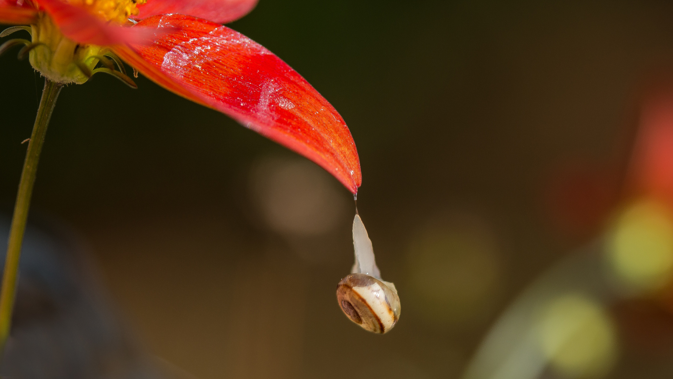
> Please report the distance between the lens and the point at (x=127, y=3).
Roughly 10.4cm.
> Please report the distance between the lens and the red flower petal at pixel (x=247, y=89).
Roughly 9.5cm.
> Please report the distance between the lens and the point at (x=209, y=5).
Roughly 11.3cm.
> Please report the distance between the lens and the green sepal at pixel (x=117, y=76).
Roughly 9.8cm.
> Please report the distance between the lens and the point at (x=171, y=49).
Roughly 10.2cm.
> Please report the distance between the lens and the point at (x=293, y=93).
Roughly 9.4cm.
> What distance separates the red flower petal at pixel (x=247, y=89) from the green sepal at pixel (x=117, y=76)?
Roughly 1.9cm.
